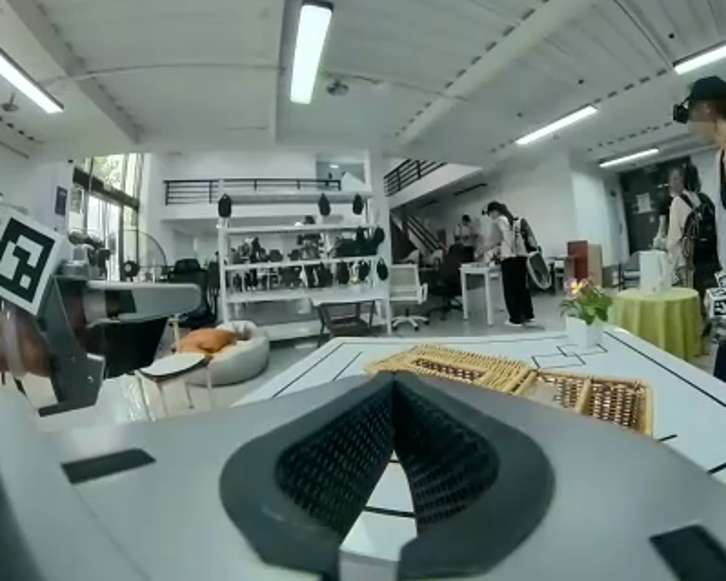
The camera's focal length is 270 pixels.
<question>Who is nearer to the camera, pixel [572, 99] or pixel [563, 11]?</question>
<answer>pixel [563, 11]</answer>
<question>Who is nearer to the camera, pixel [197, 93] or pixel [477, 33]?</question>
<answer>pixel [477, 33]</answer>
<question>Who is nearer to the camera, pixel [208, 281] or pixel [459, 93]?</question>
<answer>pixel [459, 93]</answer>
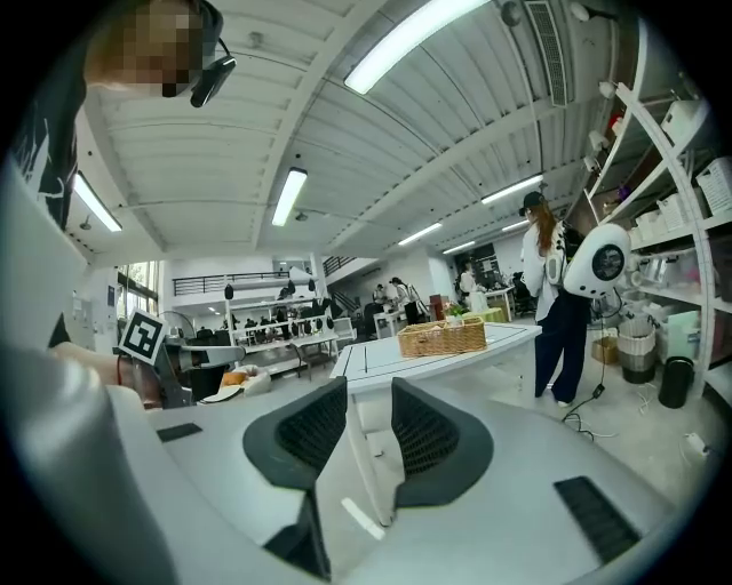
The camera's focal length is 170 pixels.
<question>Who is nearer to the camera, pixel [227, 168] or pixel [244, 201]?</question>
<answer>pixel [227, 168]</answer>
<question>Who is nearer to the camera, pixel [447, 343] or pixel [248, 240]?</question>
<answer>pixel [447, 343]</answer>
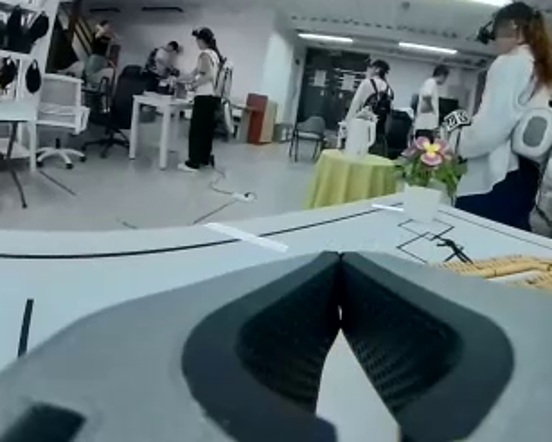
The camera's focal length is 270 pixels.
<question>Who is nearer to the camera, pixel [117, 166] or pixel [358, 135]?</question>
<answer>pixel [358, 135]</answer>
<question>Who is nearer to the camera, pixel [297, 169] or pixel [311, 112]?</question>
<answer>pixel [297, 169]</answer>
